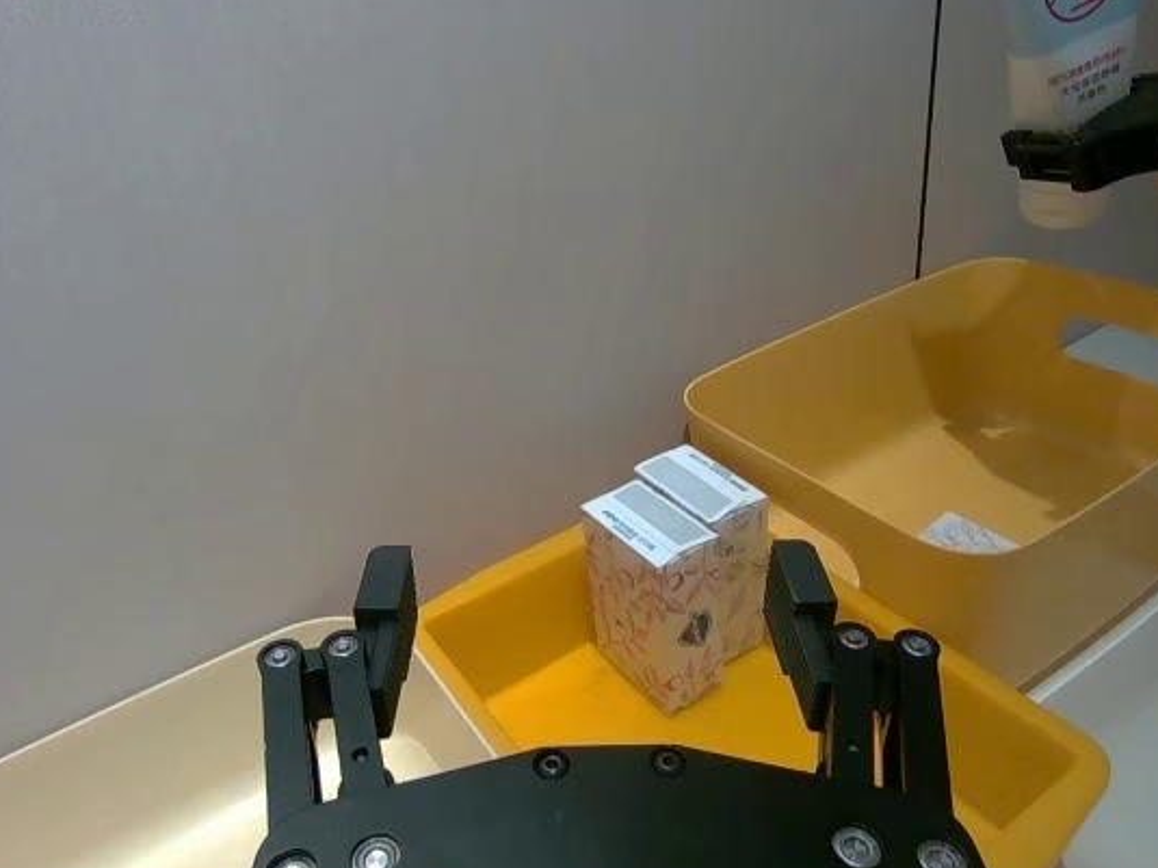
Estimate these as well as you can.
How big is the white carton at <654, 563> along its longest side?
111 mm
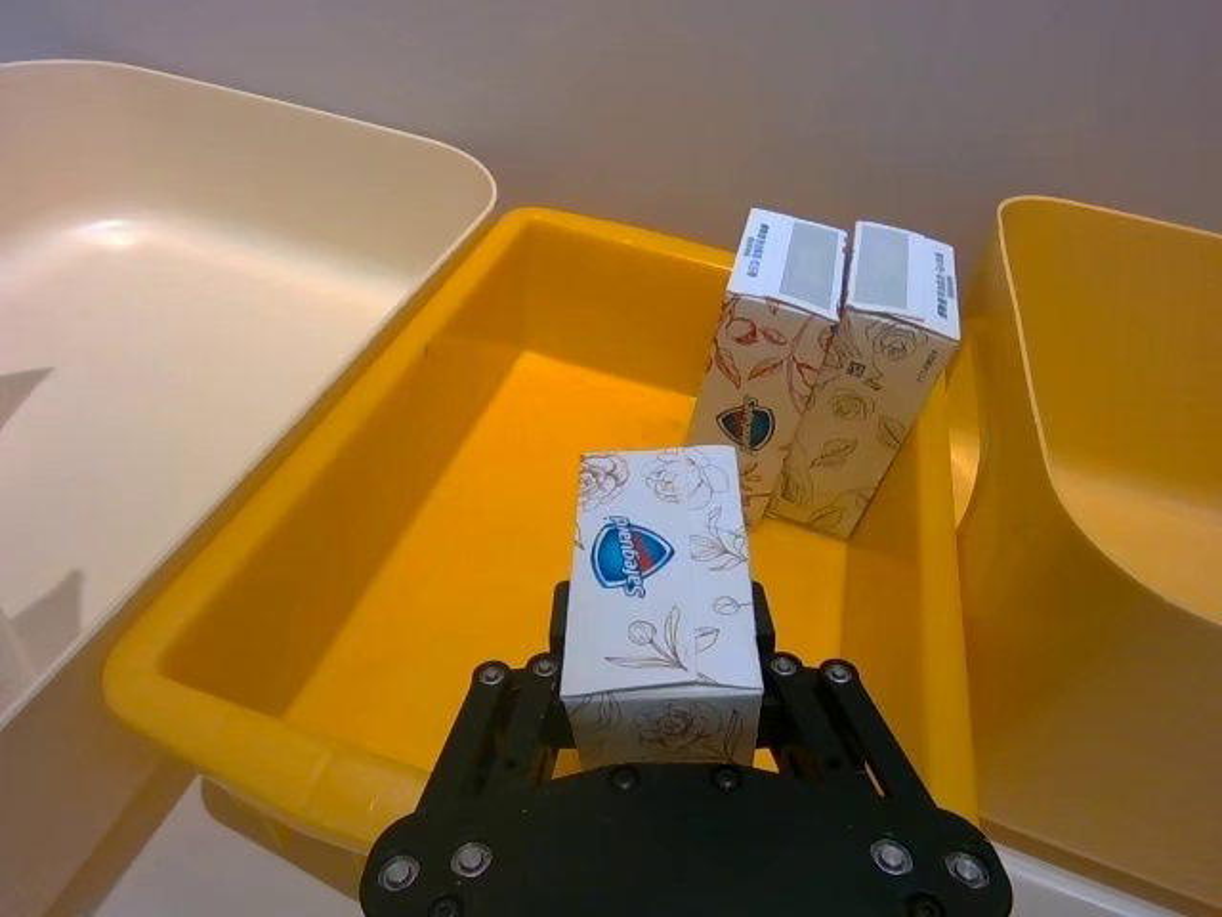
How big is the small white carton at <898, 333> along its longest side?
113 mm
